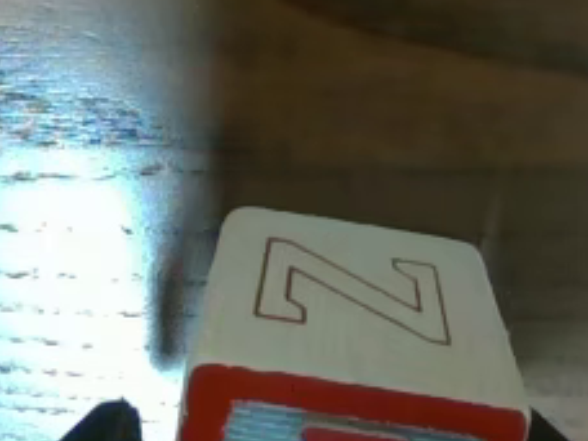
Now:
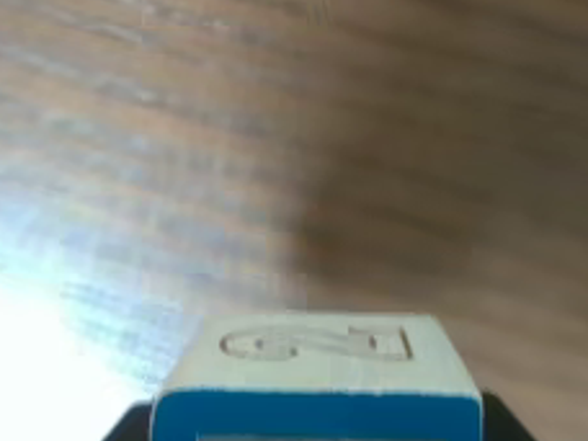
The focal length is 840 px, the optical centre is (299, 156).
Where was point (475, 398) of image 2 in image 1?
on the gripper
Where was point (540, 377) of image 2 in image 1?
out of view
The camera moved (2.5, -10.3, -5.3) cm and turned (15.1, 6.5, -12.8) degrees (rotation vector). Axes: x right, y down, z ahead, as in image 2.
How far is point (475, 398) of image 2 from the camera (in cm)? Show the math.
In image 1: it moves with the camera, so can't triangulate
Estimated depth ≈ 7.6 cm
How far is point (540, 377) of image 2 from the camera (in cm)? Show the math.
In image 1: out of view, so can't triangulate
Estimated depth ≈ 13.6 cm
